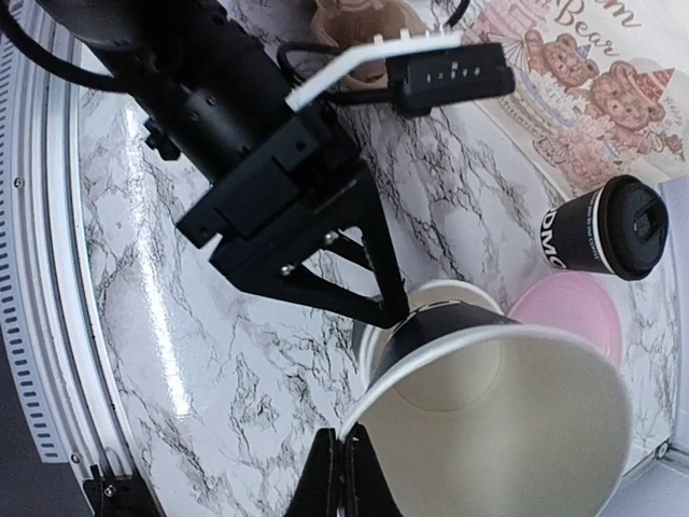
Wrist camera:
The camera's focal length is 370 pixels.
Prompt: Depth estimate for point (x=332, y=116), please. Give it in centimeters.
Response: 13.1 cm

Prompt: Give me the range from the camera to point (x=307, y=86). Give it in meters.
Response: 0.121 m

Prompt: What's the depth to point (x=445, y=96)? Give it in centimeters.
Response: 12.6 cm

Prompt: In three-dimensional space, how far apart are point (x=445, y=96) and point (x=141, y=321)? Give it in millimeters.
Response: 283 mm

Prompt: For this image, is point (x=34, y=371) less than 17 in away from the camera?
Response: yep

